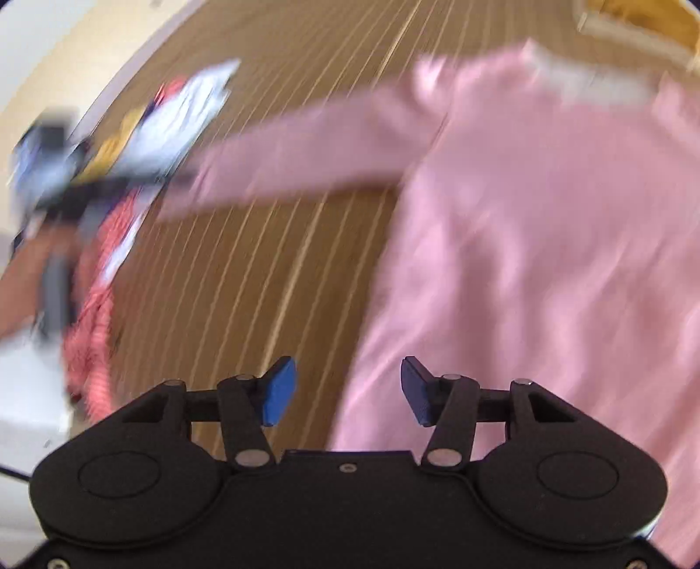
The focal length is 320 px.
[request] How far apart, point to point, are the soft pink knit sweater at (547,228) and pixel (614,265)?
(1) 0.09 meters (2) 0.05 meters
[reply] 2
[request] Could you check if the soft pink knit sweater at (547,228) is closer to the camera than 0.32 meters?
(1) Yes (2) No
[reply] 1
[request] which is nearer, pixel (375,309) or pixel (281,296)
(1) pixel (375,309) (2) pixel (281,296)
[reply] 1
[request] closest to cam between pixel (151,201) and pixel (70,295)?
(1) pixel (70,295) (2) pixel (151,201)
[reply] 1
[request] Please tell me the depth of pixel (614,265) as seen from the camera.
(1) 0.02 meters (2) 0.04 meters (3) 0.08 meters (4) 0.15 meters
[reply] 4
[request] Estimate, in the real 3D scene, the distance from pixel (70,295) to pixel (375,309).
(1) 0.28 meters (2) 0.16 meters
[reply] 1
